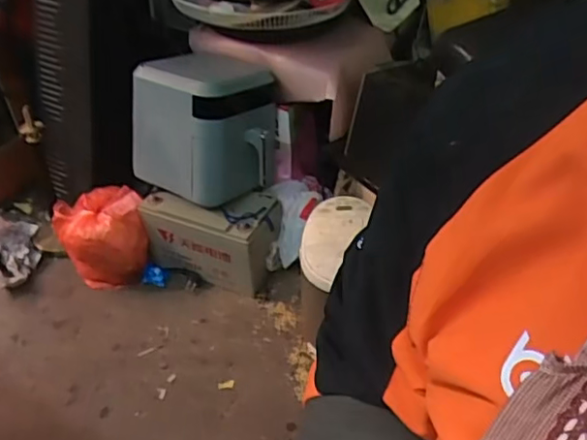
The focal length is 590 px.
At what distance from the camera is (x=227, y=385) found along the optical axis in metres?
1.357

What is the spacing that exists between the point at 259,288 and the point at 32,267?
0.646 meters

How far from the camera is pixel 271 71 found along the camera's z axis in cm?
155.8

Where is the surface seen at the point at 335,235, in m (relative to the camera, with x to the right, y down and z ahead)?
(0.090, 0.032, 1.255)

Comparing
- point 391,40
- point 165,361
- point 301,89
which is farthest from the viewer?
point 391,40

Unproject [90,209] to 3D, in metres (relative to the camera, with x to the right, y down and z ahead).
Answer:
(-0.529, -0.027, 1.529)

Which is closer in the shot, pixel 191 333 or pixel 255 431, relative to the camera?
pixel 255 431

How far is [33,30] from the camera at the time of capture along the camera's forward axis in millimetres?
1556

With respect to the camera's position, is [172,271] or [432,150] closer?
[432,150]

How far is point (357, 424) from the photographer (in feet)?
1.122

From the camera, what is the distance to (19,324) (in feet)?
5.000

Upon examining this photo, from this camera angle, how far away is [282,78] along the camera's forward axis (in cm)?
156.4

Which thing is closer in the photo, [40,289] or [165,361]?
[165,361]

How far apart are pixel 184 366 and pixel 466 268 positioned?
4.110 feet

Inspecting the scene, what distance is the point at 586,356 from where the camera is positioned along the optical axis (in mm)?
190

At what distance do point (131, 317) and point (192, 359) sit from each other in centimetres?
22.0

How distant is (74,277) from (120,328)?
25.3cm

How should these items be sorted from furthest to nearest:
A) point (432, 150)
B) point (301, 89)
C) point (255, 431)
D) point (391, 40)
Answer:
1. point (391, 40)
2. point (301, 89)
3. point (255, 431)
4. point (432, 150)

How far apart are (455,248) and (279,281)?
1364 mm

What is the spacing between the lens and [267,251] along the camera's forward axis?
1.539 metres

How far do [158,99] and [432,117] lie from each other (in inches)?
48.56

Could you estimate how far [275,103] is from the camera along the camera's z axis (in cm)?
158.1

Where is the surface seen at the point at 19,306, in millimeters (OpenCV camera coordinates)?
(-729, 231, 1562)
